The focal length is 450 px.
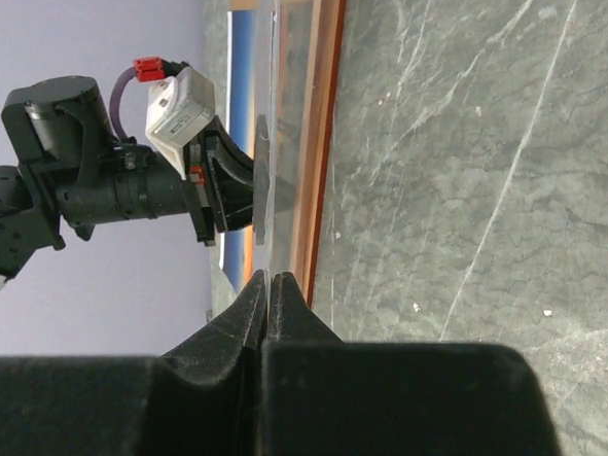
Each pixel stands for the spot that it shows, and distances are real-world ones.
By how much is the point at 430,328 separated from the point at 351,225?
11.4 centimetres

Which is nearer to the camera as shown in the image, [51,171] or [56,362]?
[56,362]

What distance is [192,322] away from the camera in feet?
3.14

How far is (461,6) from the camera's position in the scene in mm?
245

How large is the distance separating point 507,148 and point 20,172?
1.108 feet

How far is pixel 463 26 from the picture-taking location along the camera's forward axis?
245 millimetres

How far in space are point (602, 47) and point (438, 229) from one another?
125 mm

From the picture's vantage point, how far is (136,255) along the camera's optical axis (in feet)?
2.74

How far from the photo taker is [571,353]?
0.20 metres

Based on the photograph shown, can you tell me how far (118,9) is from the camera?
762mm

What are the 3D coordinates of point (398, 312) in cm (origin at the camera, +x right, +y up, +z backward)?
(6.7, -6.0, -31.8)

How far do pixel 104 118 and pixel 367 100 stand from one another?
0.20 m

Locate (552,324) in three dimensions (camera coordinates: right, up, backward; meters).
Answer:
(0.116, -0.045, -0.210)

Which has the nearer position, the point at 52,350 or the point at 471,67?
the point at 471,67

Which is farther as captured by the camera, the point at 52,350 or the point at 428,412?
the point at 52,350

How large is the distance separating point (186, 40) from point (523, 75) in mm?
734

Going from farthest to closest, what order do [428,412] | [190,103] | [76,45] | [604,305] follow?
1. [76,45]
2. [190,103]
3. [604,305]
4. [428,412]

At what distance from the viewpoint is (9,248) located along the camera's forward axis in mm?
343

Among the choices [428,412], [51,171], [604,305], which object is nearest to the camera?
[428,412]

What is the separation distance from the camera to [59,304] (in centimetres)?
79.0

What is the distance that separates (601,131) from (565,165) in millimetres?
20

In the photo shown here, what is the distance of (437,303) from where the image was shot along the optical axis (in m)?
0.28

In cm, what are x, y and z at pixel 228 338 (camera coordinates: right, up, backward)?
(-1.5, -2.1, -8.7)
